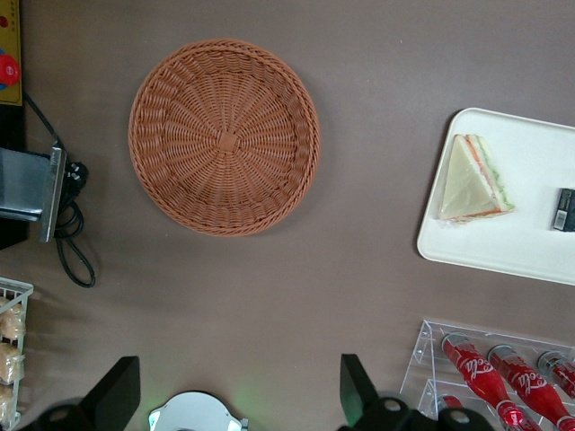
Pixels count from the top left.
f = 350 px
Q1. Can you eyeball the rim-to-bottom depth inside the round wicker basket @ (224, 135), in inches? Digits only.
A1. 1.9

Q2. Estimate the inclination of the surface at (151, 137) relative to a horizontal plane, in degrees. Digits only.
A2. 56

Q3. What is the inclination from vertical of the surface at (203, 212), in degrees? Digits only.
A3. 42

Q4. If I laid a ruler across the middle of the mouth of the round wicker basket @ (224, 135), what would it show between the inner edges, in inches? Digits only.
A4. 10.8

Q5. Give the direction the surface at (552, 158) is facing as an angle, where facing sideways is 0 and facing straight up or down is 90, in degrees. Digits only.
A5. 89

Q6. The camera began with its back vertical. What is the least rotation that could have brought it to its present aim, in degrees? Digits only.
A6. 76

